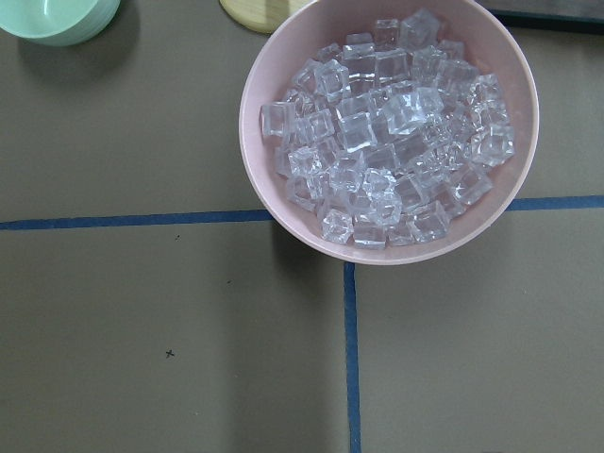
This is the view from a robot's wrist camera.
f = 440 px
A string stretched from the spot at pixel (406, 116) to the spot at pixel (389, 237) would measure 9.2 cm.
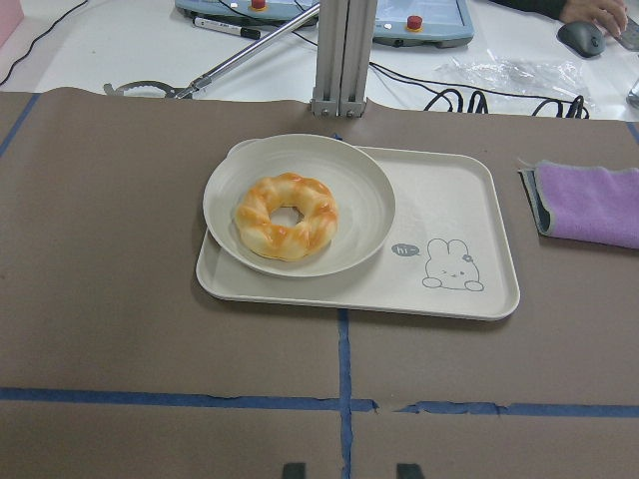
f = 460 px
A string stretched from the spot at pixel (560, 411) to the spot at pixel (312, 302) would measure 22.6 cm.
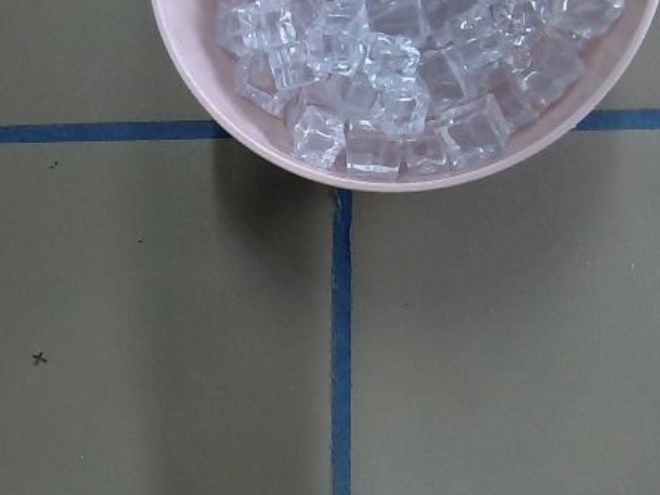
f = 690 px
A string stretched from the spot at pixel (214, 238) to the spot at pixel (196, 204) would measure 2.1 cm.
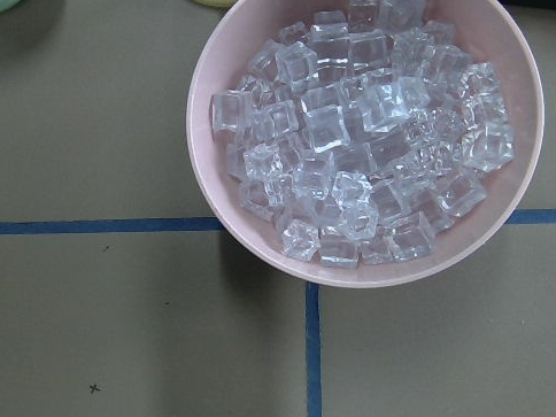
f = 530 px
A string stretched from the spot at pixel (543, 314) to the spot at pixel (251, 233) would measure 21.9 cm.
